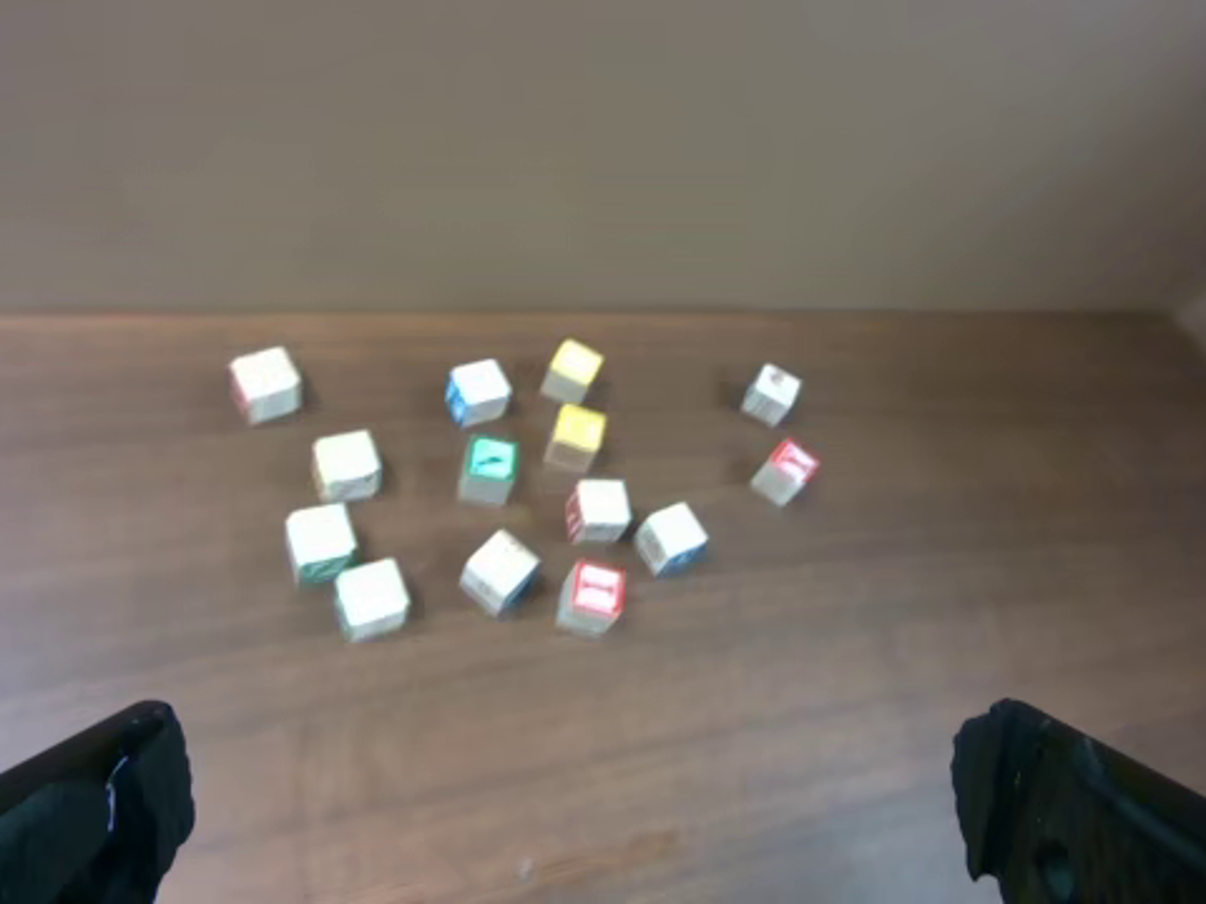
Prompt: Any idea how wide the wooden cube at (265, 377) is? No need to be exact.
Response: Roughly 0.04m.

Prompt: distance camera the wooden cube at (265, 377)
No need to be exact.
Response: Roughly 0.49m.

